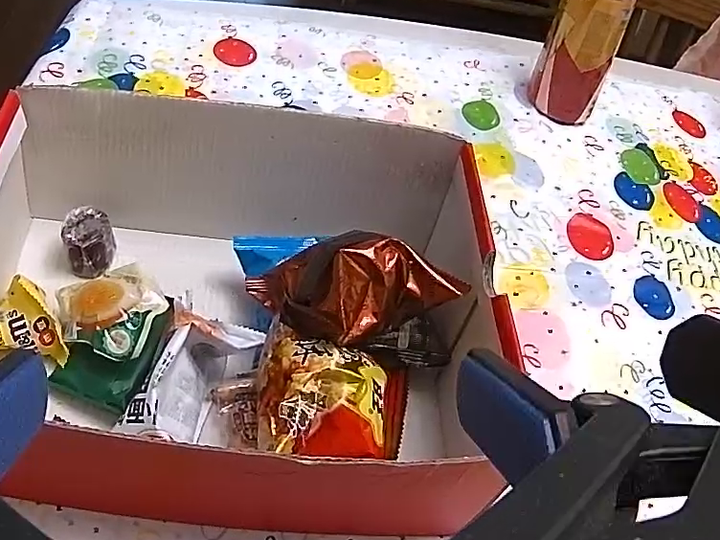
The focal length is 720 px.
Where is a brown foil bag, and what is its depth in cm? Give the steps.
Pixel: (355, 285)
Opposite edges: (333, 236), (384, 333)
Apparent span = sqrt((384 - 333)**2 + (333 - 236)**2) = 110 px
Real span ~ 5.7 cm
Depth = focal length * real span / apparent span = 720 * 5.7 / 110 = 37.3 cm
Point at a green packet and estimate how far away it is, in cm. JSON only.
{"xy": [108, 348], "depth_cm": 36.8}
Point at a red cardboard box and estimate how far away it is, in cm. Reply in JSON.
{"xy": [252, 482], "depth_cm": 28.4}
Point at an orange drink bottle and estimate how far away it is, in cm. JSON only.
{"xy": [587, 29], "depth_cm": 57.7}
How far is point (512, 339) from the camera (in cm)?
31.5
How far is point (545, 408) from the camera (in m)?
0.103
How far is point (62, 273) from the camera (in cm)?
44.6
